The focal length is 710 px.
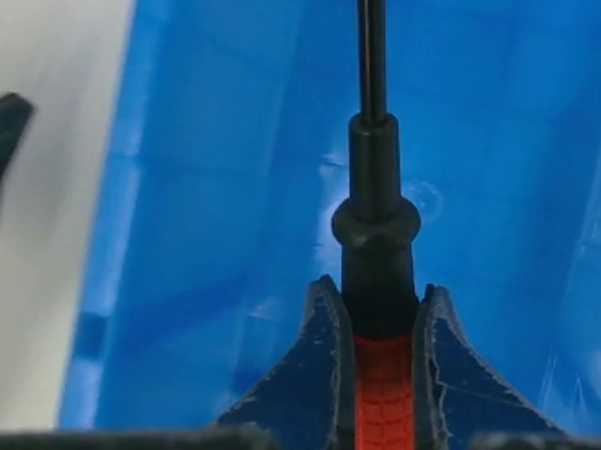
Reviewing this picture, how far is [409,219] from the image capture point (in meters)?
0.123

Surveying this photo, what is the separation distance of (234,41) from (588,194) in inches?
5.58

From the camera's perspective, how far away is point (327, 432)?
76mm

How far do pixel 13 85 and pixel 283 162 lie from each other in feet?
0.398

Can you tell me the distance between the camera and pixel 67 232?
1.023 ft

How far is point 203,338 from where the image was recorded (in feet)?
0.819

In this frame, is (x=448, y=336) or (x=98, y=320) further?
(x=98, y=320)

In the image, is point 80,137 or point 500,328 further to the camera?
point 80,137

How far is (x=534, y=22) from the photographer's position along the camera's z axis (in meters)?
0.261

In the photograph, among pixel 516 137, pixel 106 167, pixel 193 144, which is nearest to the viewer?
pixel 106 167

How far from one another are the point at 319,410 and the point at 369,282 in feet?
0.140

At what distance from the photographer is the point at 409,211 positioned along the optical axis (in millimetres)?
123

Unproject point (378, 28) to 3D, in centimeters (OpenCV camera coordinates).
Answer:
(1.2, -3.1, 10.9)

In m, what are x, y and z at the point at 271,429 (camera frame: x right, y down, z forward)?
(-0.003, 0.022, 0.078)

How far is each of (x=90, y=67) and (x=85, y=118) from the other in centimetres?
2.1

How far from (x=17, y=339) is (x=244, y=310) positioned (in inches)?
4.20

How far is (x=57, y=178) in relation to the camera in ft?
1.022

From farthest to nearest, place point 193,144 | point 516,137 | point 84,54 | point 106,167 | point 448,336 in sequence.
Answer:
point 84,54, point 516,137, point 193,144, point 106,167, point 448,336

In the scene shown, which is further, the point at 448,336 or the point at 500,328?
the point at 500,328

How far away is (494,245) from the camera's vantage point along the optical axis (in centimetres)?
26.8

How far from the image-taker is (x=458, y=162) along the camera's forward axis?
27.0 cm

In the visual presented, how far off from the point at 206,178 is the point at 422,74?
0.327 ft

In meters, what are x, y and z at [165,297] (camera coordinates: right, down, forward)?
(-0.038, 0.021, 0.215)
